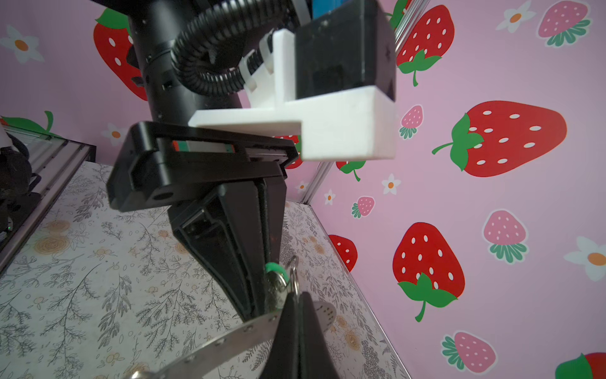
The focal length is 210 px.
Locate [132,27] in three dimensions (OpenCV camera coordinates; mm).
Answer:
(-107, -94, 135)

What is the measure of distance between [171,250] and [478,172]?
0.71 meters

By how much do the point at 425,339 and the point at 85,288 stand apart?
27.21 inches

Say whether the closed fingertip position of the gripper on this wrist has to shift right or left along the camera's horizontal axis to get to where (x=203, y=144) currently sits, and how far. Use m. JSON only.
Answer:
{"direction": "left", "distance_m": 0.045}

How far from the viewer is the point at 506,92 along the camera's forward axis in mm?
474

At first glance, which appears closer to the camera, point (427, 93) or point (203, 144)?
point (203, 144)

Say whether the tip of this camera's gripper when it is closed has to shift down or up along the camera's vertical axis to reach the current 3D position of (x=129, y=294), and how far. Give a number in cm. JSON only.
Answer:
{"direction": "down", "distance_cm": 12.2}

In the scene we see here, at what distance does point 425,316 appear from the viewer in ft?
1.70

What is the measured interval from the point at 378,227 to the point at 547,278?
1.152ft

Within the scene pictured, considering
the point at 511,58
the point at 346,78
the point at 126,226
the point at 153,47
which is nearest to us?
the point at 346,78

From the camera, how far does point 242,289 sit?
126 millimetres

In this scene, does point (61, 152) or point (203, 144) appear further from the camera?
point (61, 152)

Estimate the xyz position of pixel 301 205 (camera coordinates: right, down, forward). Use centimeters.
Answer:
(1.0, 8.3, 89.2)

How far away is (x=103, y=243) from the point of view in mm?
397

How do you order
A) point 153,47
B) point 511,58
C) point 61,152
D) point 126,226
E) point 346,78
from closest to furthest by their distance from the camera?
point 346,78 < point 153,47 < point 126,226 < point 511,58 < point 61,152

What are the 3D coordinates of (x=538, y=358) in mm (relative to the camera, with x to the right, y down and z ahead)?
(418, 285, 371)

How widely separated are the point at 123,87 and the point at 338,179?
706mm

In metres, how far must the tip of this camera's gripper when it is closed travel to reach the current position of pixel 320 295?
0.52

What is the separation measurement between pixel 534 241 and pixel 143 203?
607mm

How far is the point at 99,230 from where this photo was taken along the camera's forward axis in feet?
1.35

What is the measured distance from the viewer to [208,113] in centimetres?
9.8

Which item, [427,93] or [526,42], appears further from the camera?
[427,93]

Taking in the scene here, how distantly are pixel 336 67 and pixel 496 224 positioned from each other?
56.7 centimetres

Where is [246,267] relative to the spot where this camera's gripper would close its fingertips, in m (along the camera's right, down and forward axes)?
(-0.027, -0.010, 0.016)

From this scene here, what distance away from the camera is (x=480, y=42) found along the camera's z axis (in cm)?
53.1

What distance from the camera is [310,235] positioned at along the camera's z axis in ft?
2.47

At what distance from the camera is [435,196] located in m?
0.56
